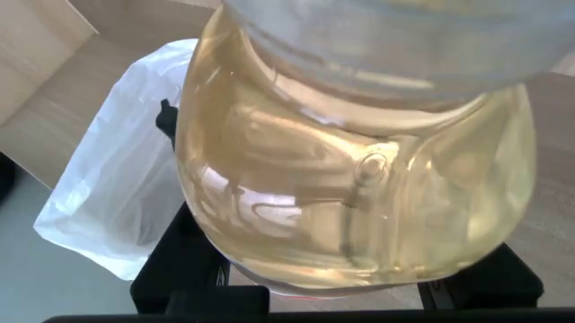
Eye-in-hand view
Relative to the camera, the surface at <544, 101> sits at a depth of 37.6 cm.
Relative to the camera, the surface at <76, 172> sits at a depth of 35.0 cm.
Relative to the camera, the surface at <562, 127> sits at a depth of 35.4 cm.
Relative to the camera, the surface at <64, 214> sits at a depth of 34.5 cm.
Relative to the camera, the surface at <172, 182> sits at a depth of 44.1 cm.
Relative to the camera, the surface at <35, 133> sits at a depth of 60.0 cm.
